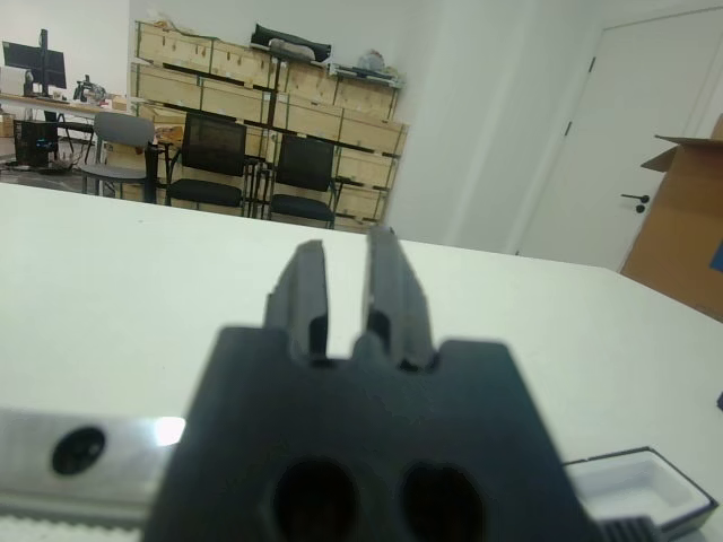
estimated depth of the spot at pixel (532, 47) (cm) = 239.7
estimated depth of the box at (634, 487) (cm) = 20.4
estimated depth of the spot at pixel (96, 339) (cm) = 24.8
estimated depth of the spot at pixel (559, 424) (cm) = 26.1
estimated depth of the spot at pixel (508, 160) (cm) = 266.8
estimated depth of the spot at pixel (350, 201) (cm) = 270.7
